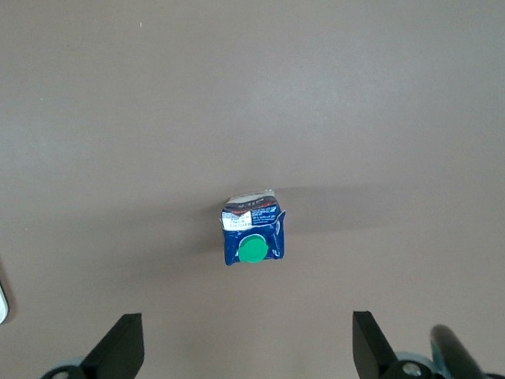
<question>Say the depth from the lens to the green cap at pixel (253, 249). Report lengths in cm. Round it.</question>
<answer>41cm</answer>
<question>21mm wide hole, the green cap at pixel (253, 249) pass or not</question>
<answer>no</answer>
